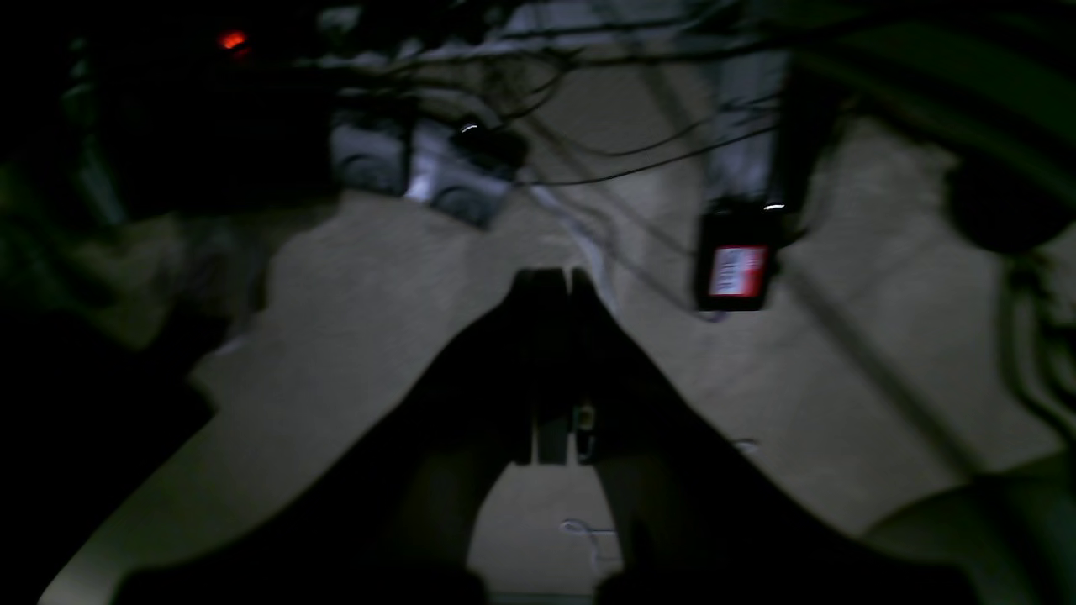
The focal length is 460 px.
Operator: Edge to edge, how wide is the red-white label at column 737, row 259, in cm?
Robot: The real-world width of the red-white label at column 737, row 259 is close to 6.2 centimeters.
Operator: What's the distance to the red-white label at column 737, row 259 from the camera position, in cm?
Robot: From where the picture was taken, the red-white label at column 737, row 259 is about 57.5 centimeters away.
